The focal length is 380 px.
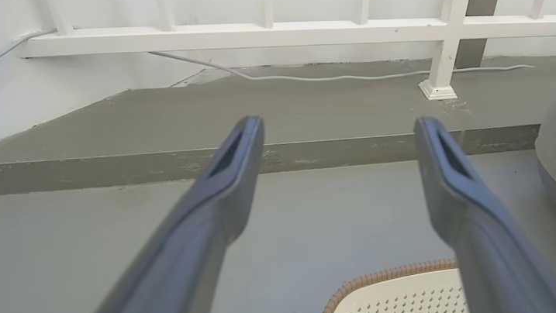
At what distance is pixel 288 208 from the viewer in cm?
71.6

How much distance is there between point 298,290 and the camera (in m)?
0.598

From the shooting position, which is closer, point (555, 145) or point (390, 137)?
point (555, 145)

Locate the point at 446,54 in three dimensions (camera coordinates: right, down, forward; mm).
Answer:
(366, -219, 767)

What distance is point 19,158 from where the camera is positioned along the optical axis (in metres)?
0.750

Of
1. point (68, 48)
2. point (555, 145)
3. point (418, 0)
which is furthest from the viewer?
point (418, 0)

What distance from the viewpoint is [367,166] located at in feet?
2.541

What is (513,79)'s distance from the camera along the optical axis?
0.871 m

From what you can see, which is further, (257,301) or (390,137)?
(390,137)

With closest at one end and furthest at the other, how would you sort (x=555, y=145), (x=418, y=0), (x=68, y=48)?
(x=555, y=145) → (x=68, y=48) → (x=418, y=0)

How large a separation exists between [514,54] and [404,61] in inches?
12.80

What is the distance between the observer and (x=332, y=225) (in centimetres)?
67.9

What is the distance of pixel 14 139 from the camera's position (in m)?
0.791

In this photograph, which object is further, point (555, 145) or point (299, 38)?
point (299, 38)

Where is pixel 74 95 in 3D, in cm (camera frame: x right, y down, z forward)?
(-42.8, -13.0, 84.1)

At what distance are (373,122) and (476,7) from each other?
44.8 cm

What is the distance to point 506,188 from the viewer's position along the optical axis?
0.701m

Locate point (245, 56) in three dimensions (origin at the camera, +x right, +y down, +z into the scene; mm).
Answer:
(-81, -255, 958)

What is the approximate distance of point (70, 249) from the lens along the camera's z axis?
0.687m

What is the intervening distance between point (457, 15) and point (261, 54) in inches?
18.95

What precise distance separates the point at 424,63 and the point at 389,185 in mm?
402

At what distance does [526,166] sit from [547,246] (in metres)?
0.201

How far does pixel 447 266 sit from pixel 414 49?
0.674 m
